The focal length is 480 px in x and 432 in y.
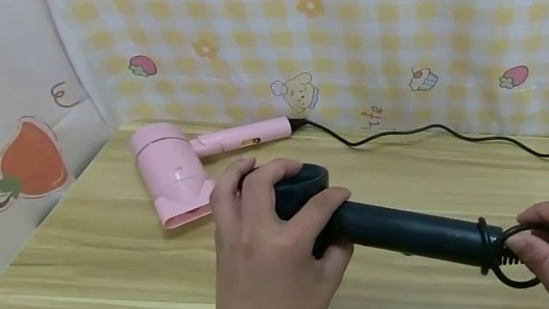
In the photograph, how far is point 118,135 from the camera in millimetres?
751

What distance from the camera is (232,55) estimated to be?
2.158 ft

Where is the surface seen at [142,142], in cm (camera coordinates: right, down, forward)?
(-15.4, -1.8, 65.1)

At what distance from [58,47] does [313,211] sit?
0.469 m

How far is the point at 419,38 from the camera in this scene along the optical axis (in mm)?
563

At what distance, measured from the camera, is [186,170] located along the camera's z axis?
61.9cm

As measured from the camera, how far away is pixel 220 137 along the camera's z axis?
2.213 ft

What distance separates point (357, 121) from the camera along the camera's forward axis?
69.6cm

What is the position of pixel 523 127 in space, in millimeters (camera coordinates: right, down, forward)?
(354, -40, 629)

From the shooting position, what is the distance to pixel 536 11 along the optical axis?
19.36 inches

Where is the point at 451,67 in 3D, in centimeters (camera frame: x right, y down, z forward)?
(22.5, -12.4, 58.1)

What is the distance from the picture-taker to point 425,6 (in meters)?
0.525

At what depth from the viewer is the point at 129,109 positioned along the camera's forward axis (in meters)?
0.769
